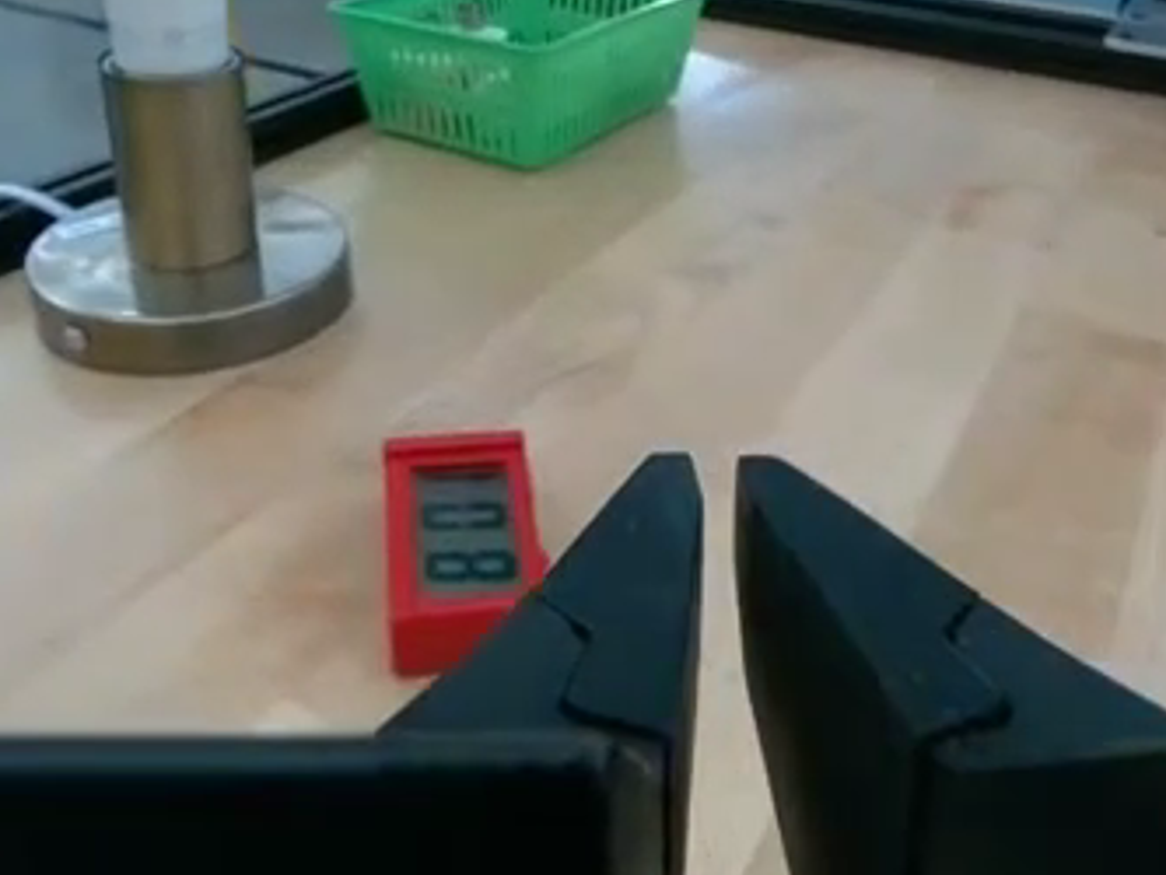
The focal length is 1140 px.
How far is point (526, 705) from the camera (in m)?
0.061
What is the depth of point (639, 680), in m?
0.064
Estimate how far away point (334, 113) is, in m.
0.498
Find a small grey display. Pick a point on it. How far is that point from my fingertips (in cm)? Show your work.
Where the fingertips would meet: pixel (713, 494), depth ~ 11.0 cm
Small grey display: pixel (463, 530), depth ~ 25.0 cm
Ahead = object depth - fingertip depth = 25.0 - 11.0 = 14.0 cm
Right of the fingertips ~ -4.2 cm
Down from the fingertips ~ 3.2 cm
Straight-line distance = sqrt(ahead**2 + right**2 + down**2) = sqrt(14.0**2 + (-4.2)**2 + 3.2**2) = 15.0 cm
